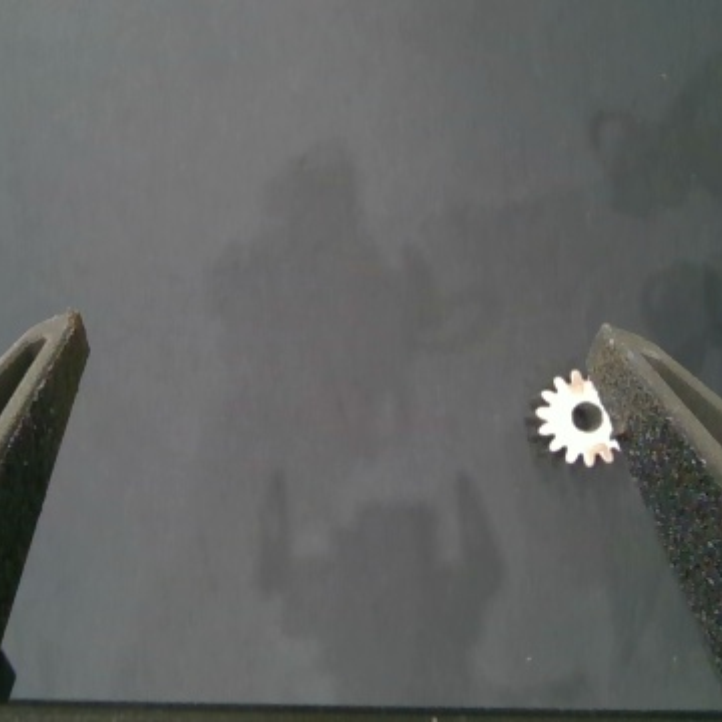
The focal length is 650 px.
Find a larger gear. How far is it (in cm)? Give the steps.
Location: (572, 414)
Opposite edges: (553, 381), (591, 463)
Size in pixels = √((591 − 553)² + (463 − 381)²) = 90 px
Real size ≈ 5.0 cm
Depth = focal length × real size ÷ size in pixels = 650 × 5.0 ÷ 90 = 36.1 cm
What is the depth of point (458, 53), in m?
0.418
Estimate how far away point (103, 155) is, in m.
0.442
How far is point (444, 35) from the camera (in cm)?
42.2
